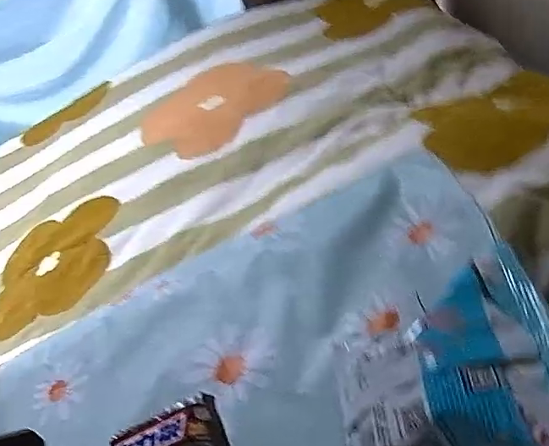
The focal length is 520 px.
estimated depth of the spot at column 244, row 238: 40.1 cm
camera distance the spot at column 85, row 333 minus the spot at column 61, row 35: -98.8 cm
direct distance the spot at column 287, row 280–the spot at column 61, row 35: 135.4 cm
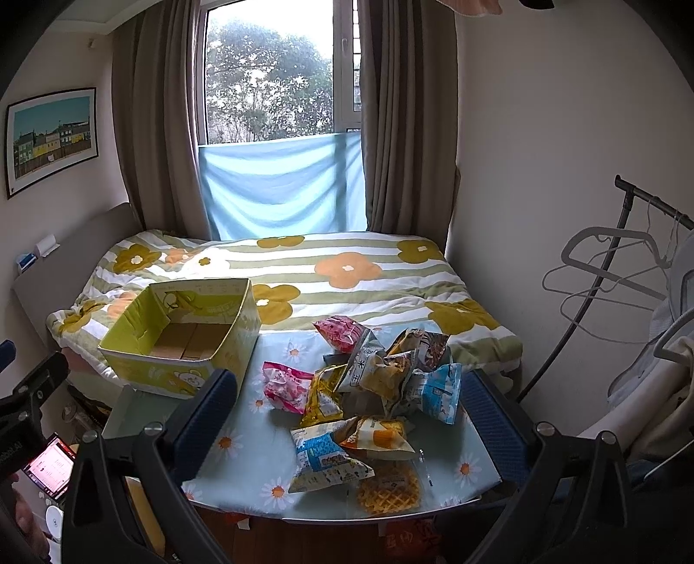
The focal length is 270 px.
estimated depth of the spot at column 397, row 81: 102.4 cm
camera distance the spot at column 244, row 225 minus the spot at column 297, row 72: 49.9 cm
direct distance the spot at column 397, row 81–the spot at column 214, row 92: 113.0 cm
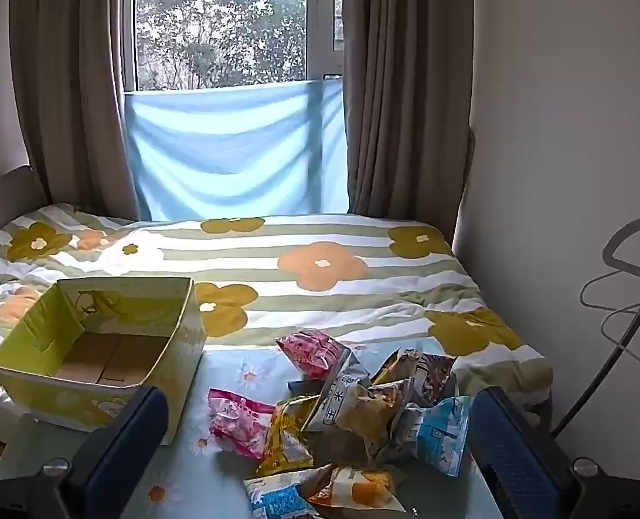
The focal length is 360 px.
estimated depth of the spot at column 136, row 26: 130.7 cm
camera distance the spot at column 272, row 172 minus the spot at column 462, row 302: 69.4 cm
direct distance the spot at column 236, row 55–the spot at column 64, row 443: 161.8 cm
